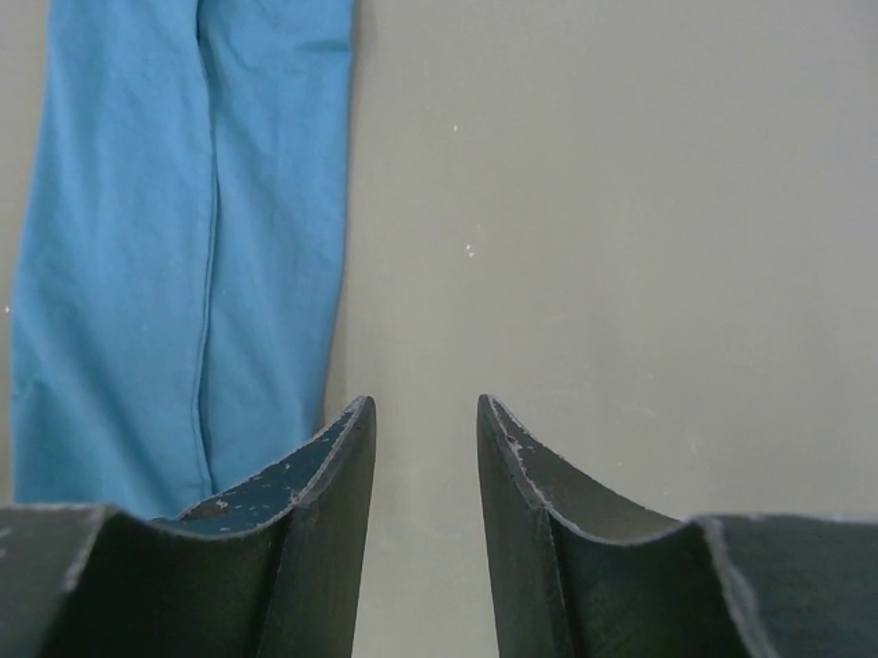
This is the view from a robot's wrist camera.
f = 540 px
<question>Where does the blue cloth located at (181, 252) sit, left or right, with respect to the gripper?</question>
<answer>left</answer>
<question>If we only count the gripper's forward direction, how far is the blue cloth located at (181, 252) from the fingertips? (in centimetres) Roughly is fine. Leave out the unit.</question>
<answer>17</answer>
